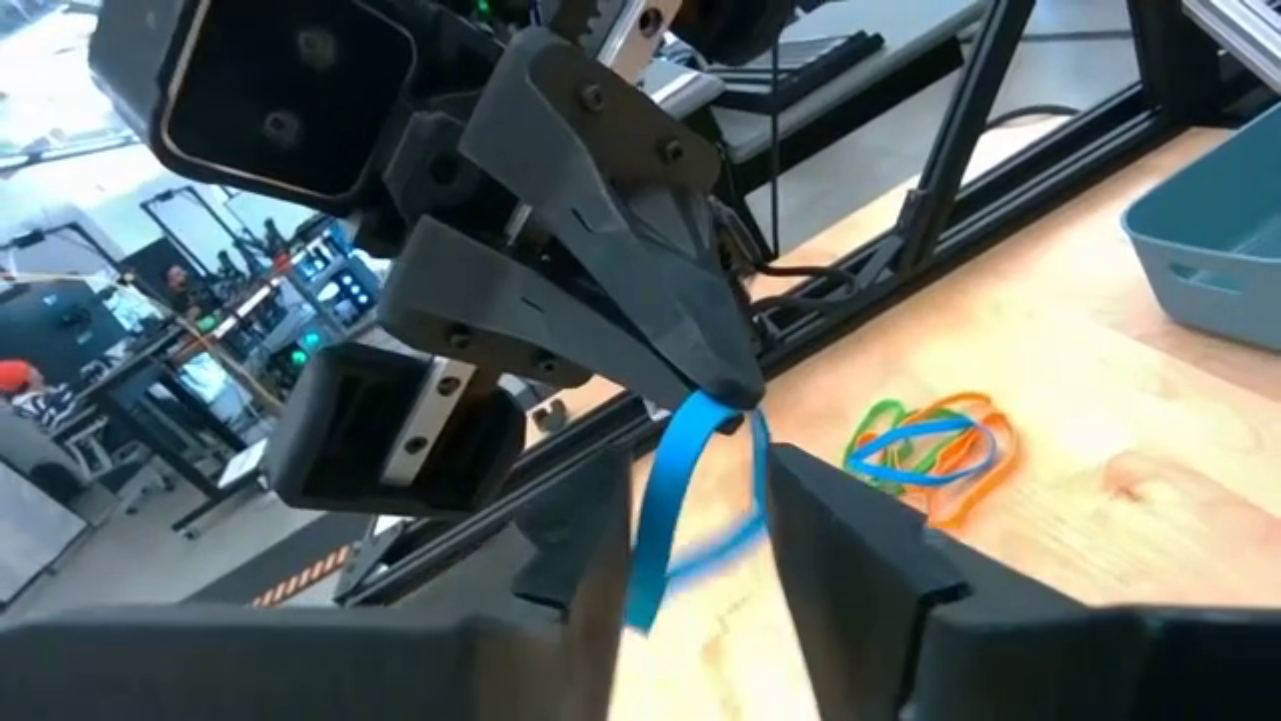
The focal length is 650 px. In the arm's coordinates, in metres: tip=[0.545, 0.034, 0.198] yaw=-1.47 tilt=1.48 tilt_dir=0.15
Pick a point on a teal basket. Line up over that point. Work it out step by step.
Teal basket: pixel (1203, 223)
Where the gripper would land: (705, 479)
Offset right in the image ~ 0.234 m
Offset up in the image ~ 0.250 m
Image right, in the arm's axes = (cos(yaw), sin(yaw)) = (cos(-1.47), sin(-1.47)) = (0.101, -0.995)
Image up, in the arm's axes = (-sin(yaw), cos(yaw)) = (0.995, 0.101)
Move = offset right * image right + offset up * image up = 0.234 * (0.101, -0.995) + 0.250 * (0.995, 0.101) = (0.272, -0.208) m
Goal = tip + move = (0.545, 0.034) + (0.272, -0.208) = (0.817, -0.174) m
Distance to move = sqrt(0.272**2 + (-0.208)**2) = 0.342 m
Lined up to begin with (within 0.02 m)? 0.342 >= 0.02, so no
